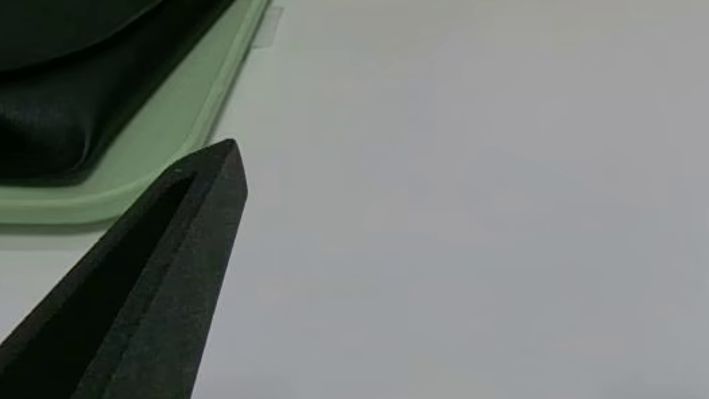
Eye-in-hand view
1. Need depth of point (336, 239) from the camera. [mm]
I'd estimate 261 mm.
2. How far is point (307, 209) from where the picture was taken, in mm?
Close to 272 mm.
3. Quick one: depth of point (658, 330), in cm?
Close to 22.0 cm.
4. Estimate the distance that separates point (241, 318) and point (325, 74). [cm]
My estimate is 11.5 cm.
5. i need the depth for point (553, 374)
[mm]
Depth: 215 mm.
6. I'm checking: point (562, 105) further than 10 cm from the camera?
Yes
